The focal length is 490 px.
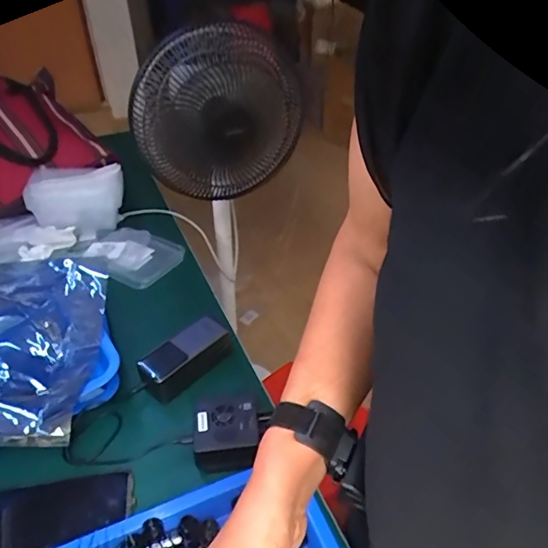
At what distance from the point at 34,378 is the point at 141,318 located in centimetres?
23.0

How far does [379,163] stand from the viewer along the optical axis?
0.313 metres

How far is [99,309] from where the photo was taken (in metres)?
0.643

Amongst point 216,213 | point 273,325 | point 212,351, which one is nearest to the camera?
point 212,351

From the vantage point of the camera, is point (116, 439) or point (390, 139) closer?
point (390, 139)

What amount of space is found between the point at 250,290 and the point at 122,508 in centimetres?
121.0

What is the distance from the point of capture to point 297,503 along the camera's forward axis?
14.52 inches

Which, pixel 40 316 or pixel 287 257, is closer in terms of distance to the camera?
pixel 40 316

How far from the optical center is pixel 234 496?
53.6 centimetres

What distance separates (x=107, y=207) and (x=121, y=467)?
0.506 m

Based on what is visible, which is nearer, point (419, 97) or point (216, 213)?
point (419, 97)

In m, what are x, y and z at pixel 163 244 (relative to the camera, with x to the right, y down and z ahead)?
(-0.205, -0.055, 0.899)

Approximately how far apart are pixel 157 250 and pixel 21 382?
0.362 metres

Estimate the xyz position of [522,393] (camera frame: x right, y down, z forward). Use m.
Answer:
(0.098, 0.047, 0.192)

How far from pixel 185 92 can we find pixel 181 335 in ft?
1.307

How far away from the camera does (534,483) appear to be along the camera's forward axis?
193 mm

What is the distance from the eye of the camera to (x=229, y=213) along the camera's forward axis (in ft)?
3.577

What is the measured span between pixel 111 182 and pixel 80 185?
6.3cm

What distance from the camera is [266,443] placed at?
383mm

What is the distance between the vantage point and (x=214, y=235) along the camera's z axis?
1075 millimetres

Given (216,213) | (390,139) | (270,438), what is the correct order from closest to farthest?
(390,139) < (270,438) < (216,213)

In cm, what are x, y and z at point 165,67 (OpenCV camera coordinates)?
(-17.5, -33.3, 78.0)

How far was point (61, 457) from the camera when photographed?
0.584 meters
